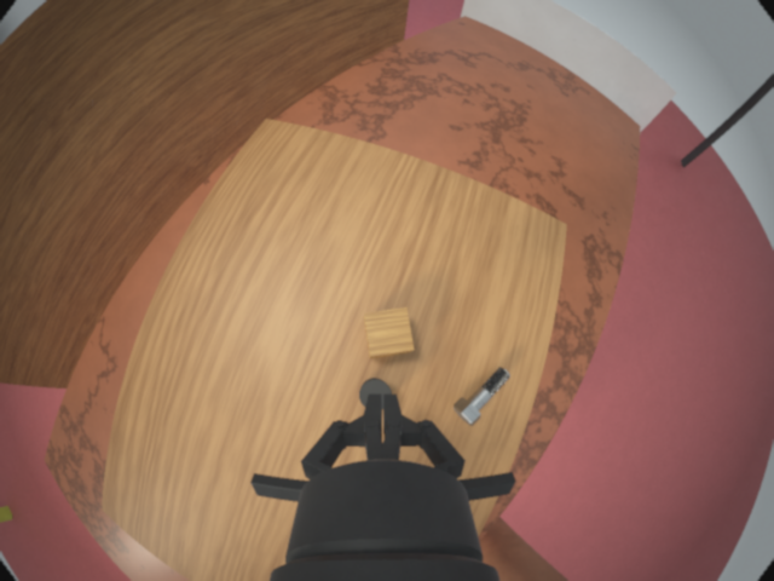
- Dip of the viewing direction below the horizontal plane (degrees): 74°
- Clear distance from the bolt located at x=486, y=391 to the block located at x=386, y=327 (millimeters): 64 millimetres
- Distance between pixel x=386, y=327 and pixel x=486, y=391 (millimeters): 111 millimetres
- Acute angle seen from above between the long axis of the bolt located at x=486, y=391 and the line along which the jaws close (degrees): 41°
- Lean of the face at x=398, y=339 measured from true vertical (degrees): 90°
